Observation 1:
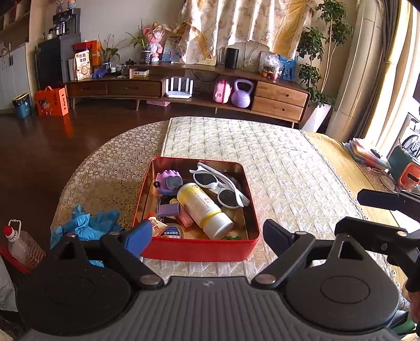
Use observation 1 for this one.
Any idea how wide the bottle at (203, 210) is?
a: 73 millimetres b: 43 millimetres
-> b
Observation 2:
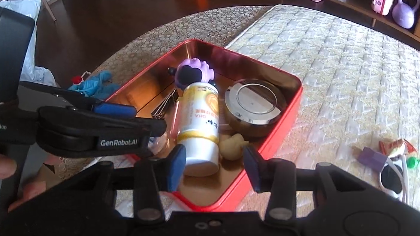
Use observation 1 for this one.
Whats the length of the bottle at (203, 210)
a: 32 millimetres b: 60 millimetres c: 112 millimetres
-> c
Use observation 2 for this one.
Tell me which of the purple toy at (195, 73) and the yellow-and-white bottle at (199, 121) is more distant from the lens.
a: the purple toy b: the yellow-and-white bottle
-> a
